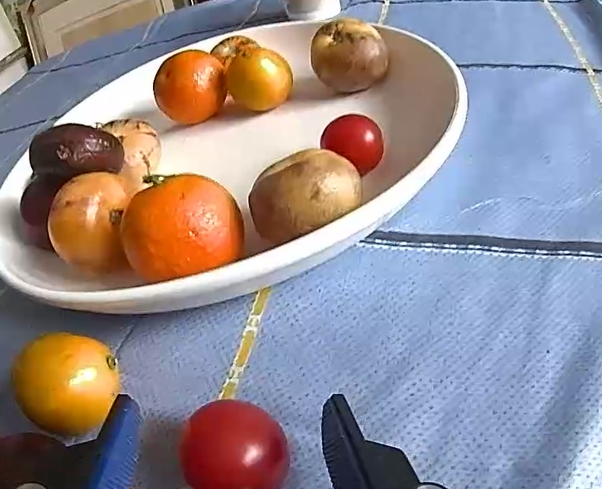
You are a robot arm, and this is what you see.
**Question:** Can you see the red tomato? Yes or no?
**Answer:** yes

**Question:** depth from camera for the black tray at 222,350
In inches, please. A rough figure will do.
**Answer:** can't see any black tray

